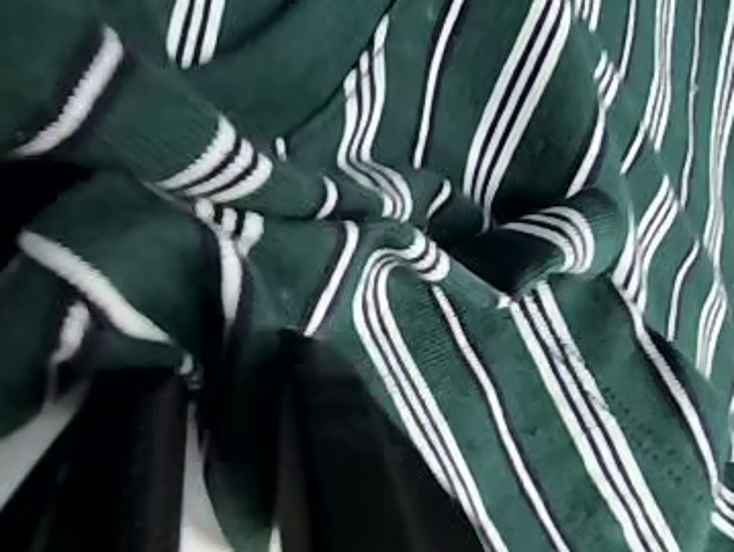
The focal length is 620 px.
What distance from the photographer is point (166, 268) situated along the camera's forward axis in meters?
0.07

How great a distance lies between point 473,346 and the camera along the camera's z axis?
13.7cm

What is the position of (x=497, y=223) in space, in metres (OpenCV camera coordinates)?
(0.031, -0.013, 0.160)

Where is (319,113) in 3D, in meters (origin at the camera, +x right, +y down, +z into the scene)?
(-0.010, -0.033, 0.127)

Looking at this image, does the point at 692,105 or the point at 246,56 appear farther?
the point at 692,105

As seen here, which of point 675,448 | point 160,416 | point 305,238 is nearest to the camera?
point 160,416

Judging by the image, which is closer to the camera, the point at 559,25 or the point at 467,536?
the point at 467,536

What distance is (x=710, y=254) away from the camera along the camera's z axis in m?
0.24

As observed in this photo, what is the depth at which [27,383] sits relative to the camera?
2.67 inches

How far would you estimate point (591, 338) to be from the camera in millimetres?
152

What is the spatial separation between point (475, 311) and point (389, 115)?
4.7 centimetres

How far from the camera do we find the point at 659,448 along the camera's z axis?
154 millimetres

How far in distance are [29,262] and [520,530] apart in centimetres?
11.9

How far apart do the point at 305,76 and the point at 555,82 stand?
66 mm

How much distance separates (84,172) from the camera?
73mm

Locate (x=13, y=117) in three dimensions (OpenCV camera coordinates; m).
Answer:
(-0.039, -0.018, 0.064)

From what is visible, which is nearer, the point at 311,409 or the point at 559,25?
the point at 311,409

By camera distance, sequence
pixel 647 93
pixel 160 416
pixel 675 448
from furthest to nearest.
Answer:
pixel 647 93, pixel 675 448, pixel 160 416

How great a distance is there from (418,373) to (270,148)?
5.4 cm

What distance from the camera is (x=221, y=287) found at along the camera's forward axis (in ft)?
0.26

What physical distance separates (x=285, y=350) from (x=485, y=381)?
0.07 metres

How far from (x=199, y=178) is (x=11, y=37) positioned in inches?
1.23

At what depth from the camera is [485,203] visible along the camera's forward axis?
0.513 feet
